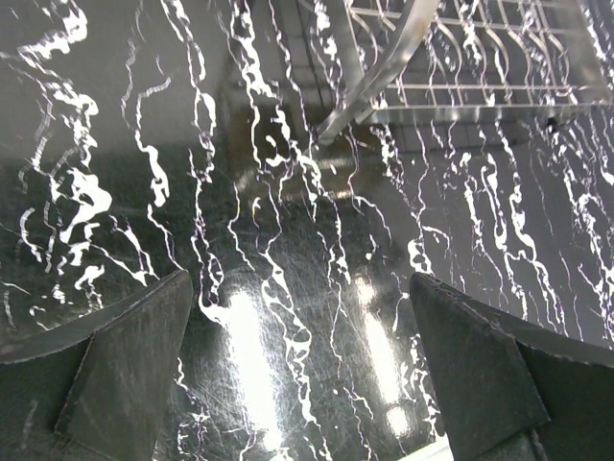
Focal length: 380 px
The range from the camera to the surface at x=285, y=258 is 348 millimetres.
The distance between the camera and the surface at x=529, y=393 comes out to 72 millimetres.
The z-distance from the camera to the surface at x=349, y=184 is 388 millimetres.
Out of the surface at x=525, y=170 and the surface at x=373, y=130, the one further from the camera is the surface at x=525, y=170.
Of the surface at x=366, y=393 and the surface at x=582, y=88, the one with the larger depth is the surface at x=582, y=88.
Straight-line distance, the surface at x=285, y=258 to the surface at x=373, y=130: 179 millimetres.
